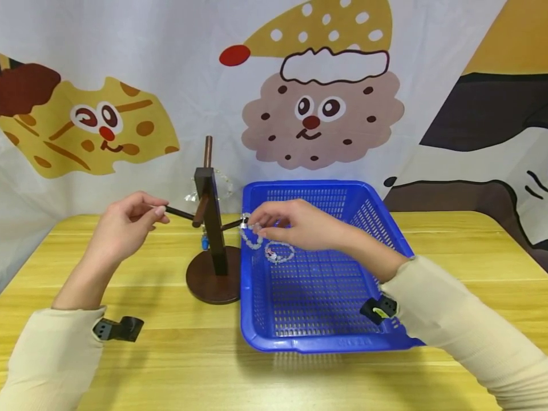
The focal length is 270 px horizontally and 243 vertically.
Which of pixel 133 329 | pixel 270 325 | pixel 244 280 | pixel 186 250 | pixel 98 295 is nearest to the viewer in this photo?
pixel 98 295

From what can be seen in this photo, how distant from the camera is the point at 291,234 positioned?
0.312 m

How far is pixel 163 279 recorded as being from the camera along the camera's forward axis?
1.583ft

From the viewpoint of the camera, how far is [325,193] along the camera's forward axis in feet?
1.890

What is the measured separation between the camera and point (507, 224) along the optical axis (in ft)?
2.057

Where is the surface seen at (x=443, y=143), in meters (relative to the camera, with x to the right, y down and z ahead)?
(0.303, -0.122, 0.491)

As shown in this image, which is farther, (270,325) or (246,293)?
(270,325)

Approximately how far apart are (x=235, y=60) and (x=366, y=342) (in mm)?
425

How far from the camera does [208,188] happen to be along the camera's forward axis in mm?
327

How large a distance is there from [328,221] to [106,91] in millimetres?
370

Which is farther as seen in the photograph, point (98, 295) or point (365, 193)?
point (365, 193)

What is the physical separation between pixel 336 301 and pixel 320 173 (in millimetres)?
272

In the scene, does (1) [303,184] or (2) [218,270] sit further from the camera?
(1) [303,184]

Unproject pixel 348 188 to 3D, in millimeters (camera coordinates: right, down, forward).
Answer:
(158, -41, 573)

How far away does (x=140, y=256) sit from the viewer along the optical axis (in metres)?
0.520

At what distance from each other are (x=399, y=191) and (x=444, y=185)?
3.95 inches

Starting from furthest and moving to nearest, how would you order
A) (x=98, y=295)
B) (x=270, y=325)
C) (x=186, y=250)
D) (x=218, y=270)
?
(x=186, y=250) > (x=218, y=270) > (x=270, y=325) > (x=98, y=295)

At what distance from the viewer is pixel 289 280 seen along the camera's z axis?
0.488m

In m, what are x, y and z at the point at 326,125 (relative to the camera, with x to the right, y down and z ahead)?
(0.090, -0.152, 0.464)

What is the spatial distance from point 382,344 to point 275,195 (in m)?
0.345

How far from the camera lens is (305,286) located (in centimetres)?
48.3

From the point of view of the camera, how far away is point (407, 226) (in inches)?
25.50

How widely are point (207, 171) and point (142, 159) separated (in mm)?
228
